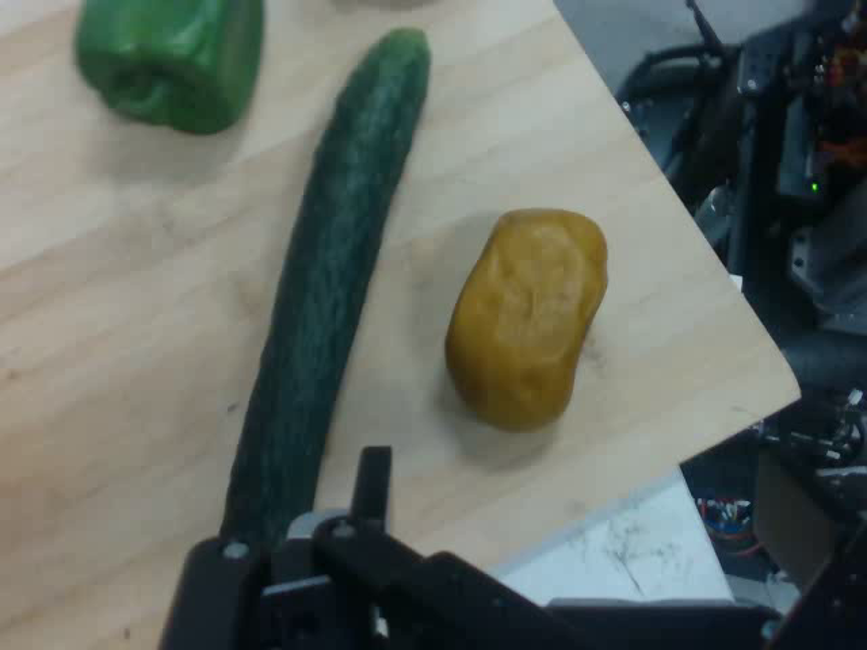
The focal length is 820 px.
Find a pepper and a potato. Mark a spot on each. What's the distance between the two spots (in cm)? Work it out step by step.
Pepper: pixel (170, 54), depth ≈ 32.9 cm
Potato: pixel (529, 317), depth ≈ 31.0 cm
Gap in the image plane ≈ 17.6 cm
Depth gap = 32.9 - 31.0 = 1.9 cm
Distance = sqrt(gap in the image plane^2 + depth gap^2) = sqrt(17.6^2 + 1.9^2) = 17.7 cm
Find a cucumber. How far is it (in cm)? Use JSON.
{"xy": [332, 270], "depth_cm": 32.4}
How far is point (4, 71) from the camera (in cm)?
39.3
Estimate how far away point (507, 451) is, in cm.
34.7
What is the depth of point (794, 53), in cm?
68.1
